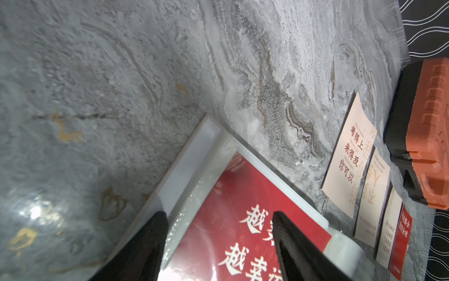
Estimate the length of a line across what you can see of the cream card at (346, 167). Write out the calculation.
Real span ≈ 14.1 cm
Edge pixels: (336, 205), (363, 111)
Apparent span = √((363 − 336)² + (205 − 111)²) = 98 px
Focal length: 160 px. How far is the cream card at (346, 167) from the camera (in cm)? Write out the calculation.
Distance from the camera = focal length × real span / apparent span = 160 × 14.1 / 98 = 23.0 cm
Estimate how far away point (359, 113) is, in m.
0.234
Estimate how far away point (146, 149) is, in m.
0.094
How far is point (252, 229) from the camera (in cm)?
12.5
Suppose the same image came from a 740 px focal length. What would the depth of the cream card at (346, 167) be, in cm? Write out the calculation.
Distance from the camera = focal length × real span / apparent span = 740 × 14.1 / 98 = 106.5 cm
